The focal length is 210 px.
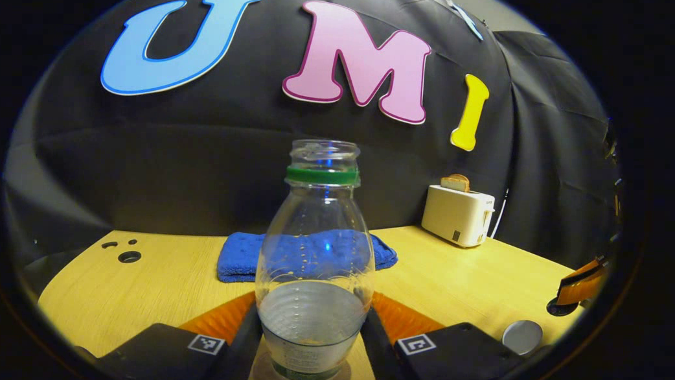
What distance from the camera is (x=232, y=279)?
259 mm

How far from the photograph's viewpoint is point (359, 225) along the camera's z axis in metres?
0.090

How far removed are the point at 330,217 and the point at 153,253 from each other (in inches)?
16.28

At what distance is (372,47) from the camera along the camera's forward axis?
1.245 feet

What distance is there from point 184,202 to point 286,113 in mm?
316

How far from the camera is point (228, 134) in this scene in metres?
0.374

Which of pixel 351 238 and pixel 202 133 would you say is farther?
pixel 202 133

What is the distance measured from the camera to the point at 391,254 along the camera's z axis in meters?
0.389

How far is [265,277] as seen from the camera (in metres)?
0.080

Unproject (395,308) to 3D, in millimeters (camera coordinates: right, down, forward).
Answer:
(35, 74, 95)

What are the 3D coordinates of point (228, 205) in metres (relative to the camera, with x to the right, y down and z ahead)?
(-0.237, 0.037, 0.409)

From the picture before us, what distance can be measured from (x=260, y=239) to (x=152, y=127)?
371 mm

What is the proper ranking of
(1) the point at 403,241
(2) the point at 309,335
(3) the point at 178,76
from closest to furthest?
1. (2) the point at 309,335
2. (3) the point at 178,76
3. (1) the point at 403,241

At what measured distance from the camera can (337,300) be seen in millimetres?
78

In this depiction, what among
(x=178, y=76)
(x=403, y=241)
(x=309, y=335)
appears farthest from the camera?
(x=403, y=241)

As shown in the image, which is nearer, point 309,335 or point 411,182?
point 309,335

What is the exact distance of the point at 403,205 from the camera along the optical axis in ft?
1.987

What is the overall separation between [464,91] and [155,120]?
0.848 metres

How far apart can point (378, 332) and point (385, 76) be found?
524 mm

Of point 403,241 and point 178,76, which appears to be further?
point 403,241

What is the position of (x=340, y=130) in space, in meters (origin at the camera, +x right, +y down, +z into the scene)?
(0.009, -0.156, 0.457)

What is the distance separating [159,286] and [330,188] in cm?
32.1

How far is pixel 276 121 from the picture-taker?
404mm
